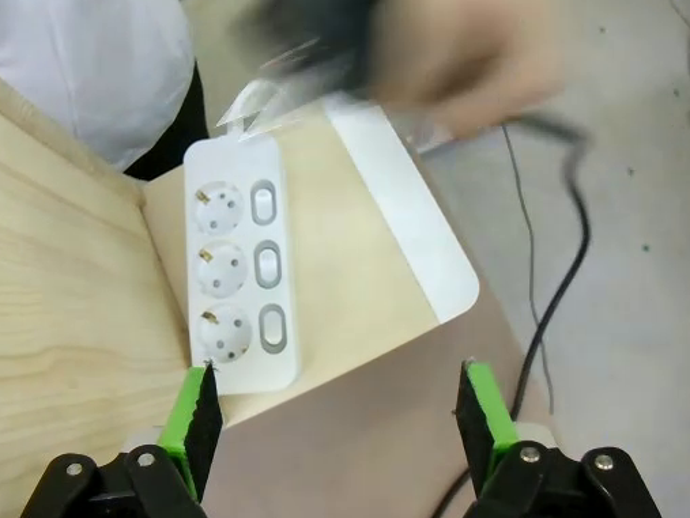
Checking the white power strip at (x=238, y=263) against the point at (x=470, y=150), the one with less depth is the white power strip at (x=238, y=263).
The distance from the camera to the point at (x=598, y=113) is 4.6 feet.
The camera sees the point at (x=606, y=171) at a depth of 4.4 feet.
Measured from the camera, the closer of the point at (x=319, y=259) and the point at (x=617, y=125) is the point at (x=319, y=259).
The white power strip at (x=238, y=263) and the point at (x=630, y=329) sit about 4.3 feet from each other.
The point at (x=630, y=329) is at a depth of 4.1 feet.
The point at (x=149, y=408) has a depth from the camera of 0.7 feet.
distance from the point at (x=617, y=125) to the point at (x=606, y=171) is roughly 0.6 feet
